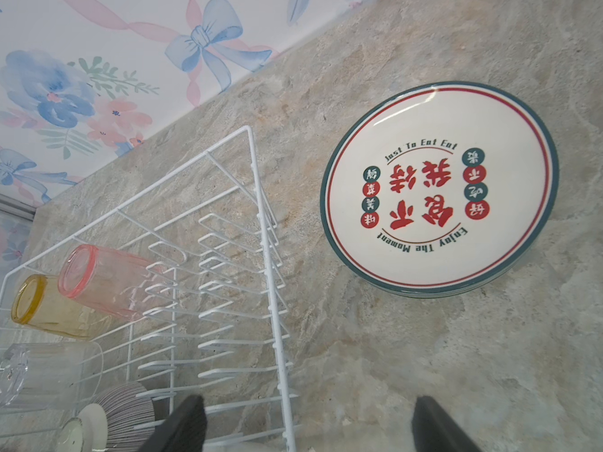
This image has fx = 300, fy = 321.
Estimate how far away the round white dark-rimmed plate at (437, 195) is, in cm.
28.7
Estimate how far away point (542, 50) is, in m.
0.31
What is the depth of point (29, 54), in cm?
49.4
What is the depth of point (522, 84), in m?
0.31
